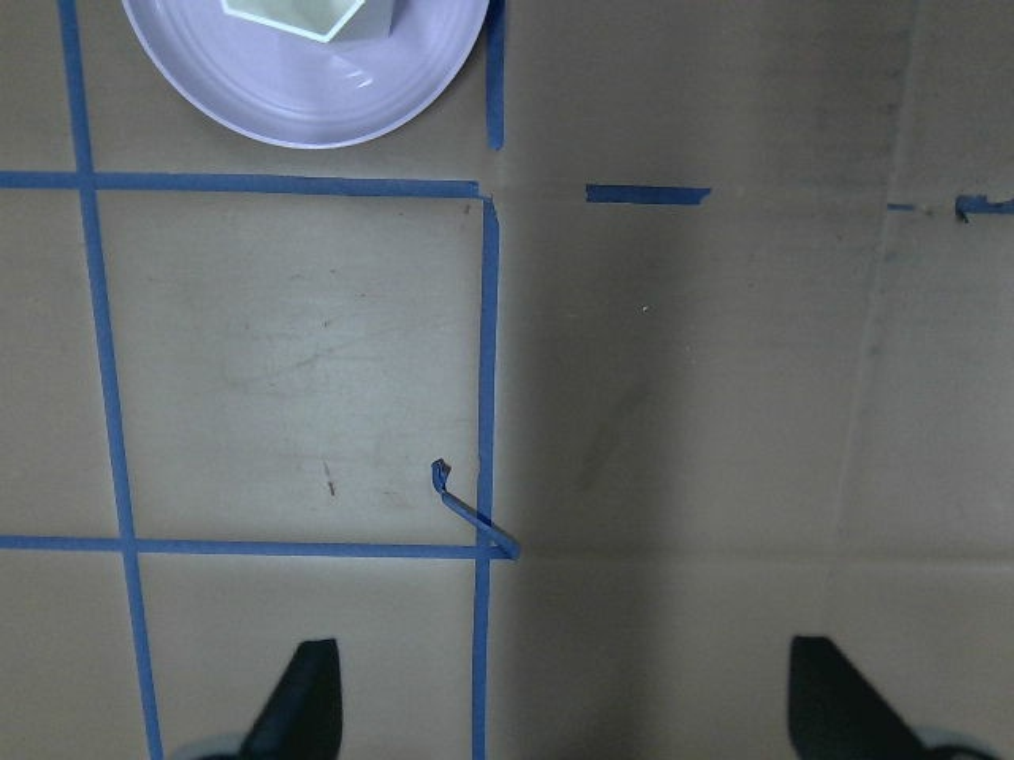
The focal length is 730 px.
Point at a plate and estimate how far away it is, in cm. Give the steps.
Pixel: (290, 91)
Endpoints: (162, 74), (455, 74)
Apparent span = 455 - 162 = 293 px
Actual span ≈ 15.7 cm
Distance = focal length * actual span / apparent span = 730 * 15.7 / 293 = 39.1 cm
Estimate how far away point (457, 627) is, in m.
0.518
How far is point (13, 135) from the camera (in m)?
0.424
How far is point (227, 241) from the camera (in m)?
0.443
